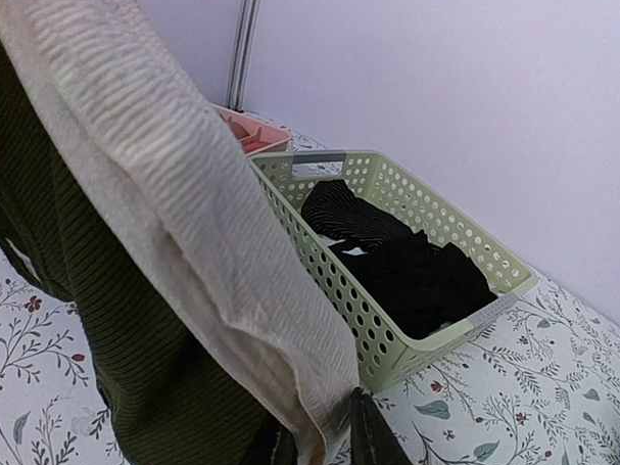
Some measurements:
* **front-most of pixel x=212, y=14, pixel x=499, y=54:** Pixel x=499, y=54
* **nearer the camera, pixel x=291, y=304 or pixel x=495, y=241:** Pixel x=291, y=304
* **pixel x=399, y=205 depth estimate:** 465 millimetres
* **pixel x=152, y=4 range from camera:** 536 millimetres
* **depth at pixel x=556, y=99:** 390 millimetres
